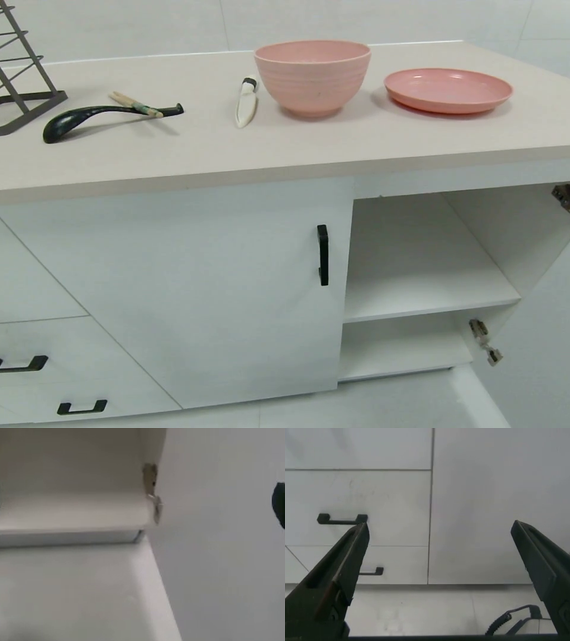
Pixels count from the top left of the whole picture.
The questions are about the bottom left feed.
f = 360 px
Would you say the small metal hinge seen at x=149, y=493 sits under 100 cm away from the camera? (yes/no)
yes
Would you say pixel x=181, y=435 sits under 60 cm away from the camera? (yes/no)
yes
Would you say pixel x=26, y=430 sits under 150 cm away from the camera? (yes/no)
yes
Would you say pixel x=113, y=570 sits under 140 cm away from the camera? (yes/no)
yes
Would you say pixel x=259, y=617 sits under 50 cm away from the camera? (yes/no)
yes
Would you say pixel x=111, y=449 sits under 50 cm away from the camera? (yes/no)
no
